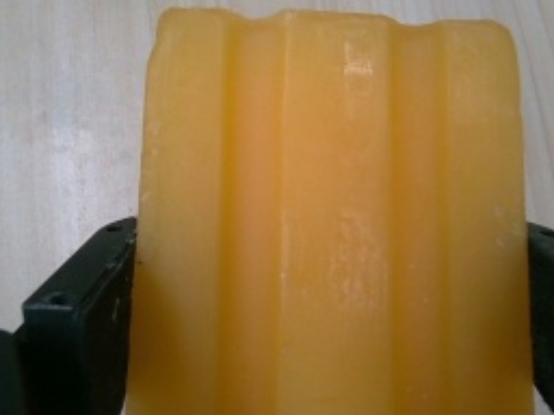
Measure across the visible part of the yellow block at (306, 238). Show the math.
Real size ≈ 6.8 cm
Edges: (139, 238), (524, 238)
Apparent size = 524 - 139 = 385 px
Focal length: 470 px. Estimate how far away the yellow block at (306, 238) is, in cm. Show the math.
Distance = focal length * real size / apparent size = 470 * 6.8 / 385 = 8.3 cm
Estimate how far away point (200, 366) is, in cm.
7.9
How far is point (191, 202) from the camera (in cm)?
8.2
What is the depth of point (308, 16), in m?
0.085
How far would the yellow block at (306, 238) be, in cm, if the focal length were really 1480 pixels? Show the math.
Distance = focal length * real size / apparent size = 1480 * 6.8 / 385 = 26.1 cm
